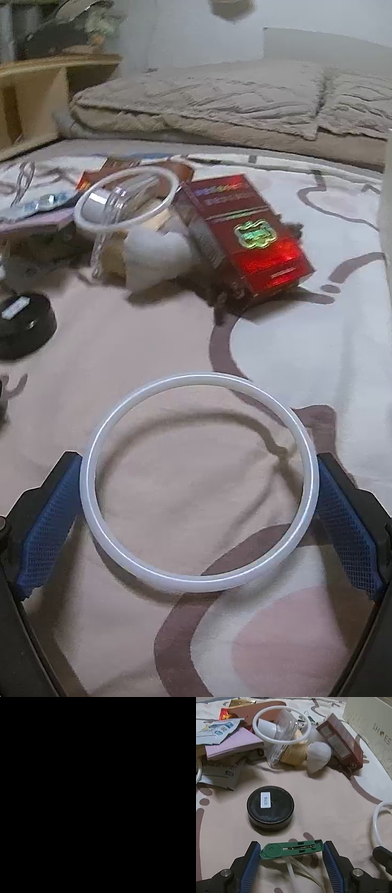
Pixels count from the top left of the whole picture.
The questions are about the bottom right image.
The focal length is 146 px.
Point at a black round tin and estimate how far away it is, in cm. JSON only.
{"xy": [270, 809], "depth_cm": 14.0}
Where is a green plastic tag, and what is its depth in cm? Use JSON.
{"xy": [292, 848], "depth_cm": 10.7}
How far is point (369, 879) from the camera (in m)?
0.066
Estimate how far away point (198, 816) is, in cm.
14.0
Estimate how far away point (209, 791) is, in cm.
16.1
